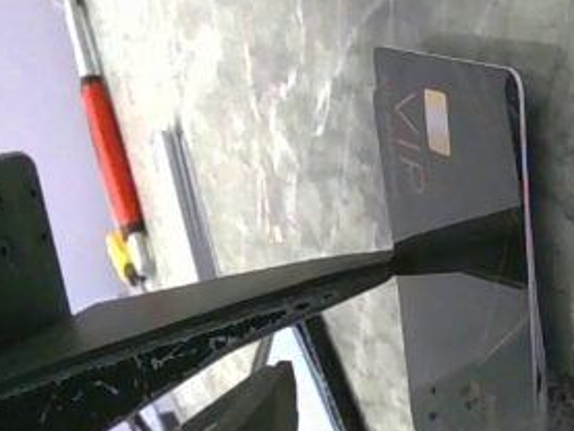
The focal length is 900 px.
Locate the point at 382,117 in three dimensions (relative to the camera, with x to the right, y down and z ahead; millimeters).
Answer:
(21, -21, 191)

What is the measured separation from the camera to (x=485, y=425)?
16.9 cm

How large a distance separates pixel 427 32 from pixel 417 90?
11 millimetres

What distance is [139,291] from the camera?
26.81 inches

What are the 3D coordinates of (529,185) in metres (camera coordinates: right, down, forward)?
(0.039, -0.005, 0.141)

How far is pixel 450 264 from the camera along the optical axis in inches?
6.65

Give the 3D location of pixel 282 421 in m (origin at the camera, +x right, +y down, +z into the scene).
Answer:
(0.000, 0.031, 0.136)

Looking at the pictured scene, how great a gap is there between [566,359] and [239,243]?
22.5 centimetres

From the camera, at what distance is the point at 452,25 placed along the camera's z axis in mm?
155

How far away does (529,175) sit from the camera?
14.0 cm

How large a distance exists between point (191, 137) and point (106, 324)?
22.0 centimetres

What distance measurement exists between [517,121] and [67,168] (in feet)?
2.352

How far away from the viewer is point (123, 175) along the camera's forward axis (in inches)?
24.24

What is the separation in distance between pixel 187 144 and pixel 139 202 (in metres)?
0.215

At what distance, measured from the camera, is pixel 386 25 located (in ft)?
0.600

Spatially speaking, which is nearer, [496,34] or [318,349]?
[496,34]

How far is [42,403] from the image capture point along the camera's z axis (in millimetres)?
159

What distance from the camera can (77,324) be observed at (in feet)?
0.633

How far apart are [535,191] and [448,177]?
2.5 cm
